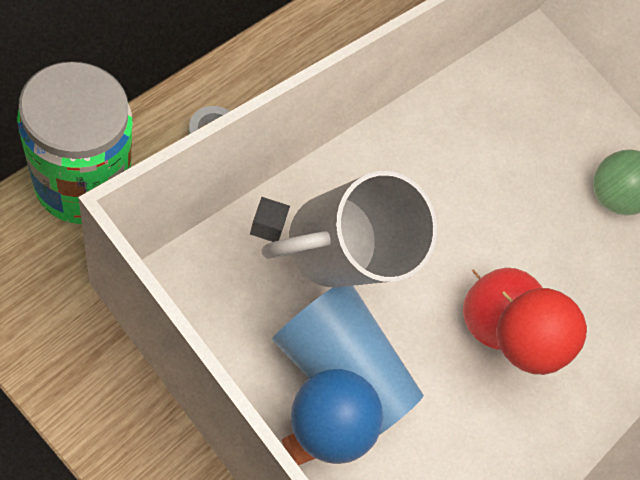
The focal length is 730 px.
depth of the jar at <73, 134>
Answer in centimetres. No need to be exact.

51 centimetres

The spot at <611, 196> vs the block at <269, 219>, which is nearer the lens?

the block at <269, 219>

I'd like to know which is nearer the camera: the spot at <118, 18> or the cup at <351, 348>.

the cup at <351, 348>

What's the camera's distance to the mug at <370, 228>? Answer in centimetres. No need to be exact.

58 centimetres

